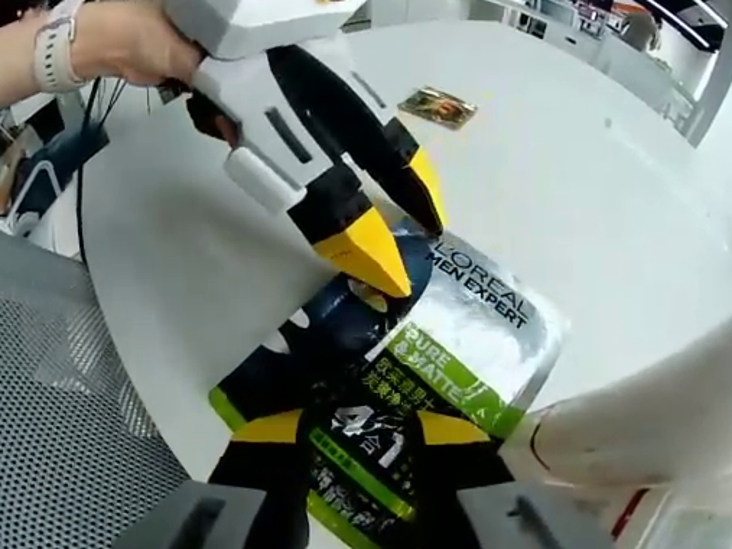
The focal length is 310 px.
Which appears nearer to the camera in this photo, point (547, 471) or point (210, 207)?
point (547, 471)

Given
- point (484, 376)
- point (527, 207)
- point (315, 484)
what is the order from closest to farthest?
point (315, 484)
point (484, 376)
point (527, 207)

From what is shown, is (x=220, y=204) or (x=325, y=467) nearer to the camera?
(x=325, y=467)

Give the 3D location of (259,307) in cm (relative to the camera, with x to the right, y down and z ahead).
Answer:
(-5.3, 1.6, 14.6)

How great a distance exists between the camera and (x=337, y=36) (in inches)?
4.63

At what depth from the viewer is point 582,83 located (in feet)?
1.335

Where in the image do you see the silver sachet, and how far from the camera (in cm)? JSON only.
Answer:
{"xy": [481, 328], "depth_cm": 13.9}

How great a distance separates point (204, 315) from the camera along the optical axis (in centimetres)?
14.2

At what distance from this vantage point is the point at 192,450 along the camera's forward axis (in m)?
0.106

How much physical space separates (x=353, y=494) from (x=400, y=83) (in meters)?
0.354

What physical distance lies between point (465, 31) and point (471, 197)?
59.2 centimetres

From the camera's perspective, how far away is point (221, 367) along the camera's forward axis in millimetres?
128

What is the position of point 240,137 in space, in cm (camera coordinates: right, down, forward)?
(-4.2, -4.6, 8.9)

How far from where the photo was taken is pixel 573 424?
0.069 m

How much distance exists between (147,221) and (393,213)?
6.77 inches

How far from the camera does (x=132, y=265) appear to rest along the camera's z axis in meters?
0.157

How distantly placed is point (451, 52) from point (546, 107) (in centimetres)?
18.2

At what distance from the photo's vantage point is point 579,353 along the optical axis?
0.135m
